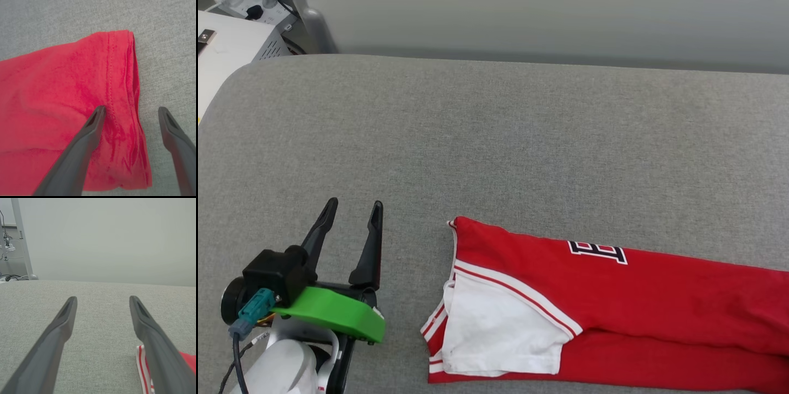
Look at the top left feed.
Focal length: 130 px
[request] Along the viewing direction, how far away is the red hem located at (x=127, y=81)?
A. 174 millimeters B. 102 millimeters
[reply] B.
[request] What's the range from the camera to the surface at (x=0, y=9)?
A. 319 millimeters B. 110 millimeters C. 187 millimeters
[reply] C.
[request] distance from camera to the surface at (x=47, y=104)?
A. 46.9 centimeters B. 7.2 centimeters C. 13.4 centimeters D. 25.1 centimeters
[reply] C.
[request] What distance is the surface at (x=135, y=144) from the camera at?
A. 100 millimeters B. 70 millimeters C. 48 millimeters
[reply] A.
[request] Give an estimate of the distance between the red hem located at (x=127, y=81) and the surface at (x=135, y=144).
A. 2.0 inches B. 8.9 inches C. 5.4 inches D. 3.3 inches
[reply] A.
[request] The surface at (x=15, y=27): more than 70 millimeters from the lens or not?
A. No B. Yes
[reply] B.
